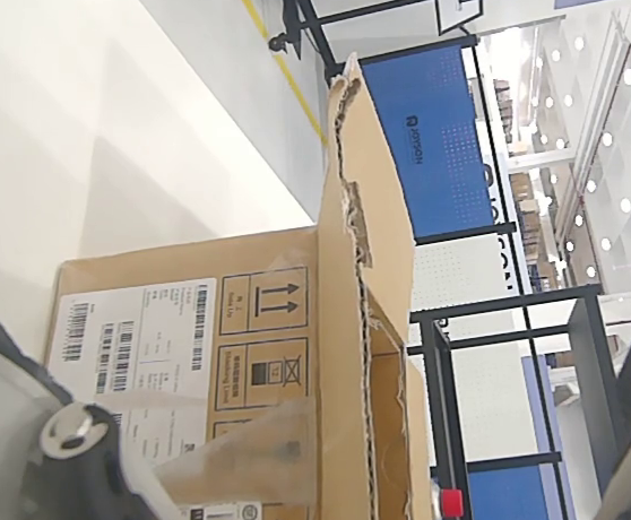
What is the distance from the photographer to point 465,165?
3486 millimetres

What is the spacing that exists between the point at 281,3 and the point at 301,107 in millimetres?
578

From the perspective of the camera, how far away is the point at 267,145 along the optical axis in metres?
2.67

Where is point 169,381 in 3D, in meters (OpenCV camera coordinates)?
(-0.071, 0.060, 0.274)

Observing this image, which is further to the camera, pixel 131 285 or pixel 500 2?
pixel 500 2

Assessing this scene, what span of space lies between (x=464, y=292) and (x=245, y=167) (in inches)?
110.31

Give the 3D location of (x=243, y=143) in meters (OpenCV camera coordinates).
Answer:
(-0.082, -0.135, 0.644)

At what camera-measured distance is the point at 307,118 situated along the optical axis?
3372mm

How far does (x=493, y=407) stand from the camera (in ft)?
9.89

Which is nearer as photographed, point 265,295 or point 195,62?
point 265,295

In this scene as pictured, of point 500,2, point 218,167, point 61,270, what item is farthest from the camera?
point 500,2

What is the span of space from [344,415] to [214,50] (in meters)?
2.22

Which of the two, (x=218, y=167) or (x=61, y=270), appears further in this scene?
(x=218, y=167)

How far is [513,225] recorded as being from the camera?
3299mm

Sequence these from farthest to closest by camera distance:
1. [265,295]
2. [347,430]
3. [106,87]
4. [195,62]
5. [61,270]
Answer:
[195,62], [106,87], [61,270], [265,295], [347,430]

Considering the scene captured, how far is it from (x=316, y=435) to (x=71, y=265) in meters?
0.18

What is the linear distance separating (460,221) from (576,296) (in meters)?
2.42

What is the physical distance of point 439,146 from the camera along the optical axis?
3.58 meters

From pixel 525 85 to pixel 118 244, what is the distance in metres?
5.48

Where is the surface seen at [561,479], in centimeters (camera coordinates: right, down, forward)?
(137.1, 123.7, 284.2)

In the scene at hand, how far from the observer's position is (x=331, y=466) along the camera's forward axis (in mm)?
232

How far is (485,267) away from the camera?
10.663 ft

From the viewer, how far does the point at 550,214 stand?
540.1cm
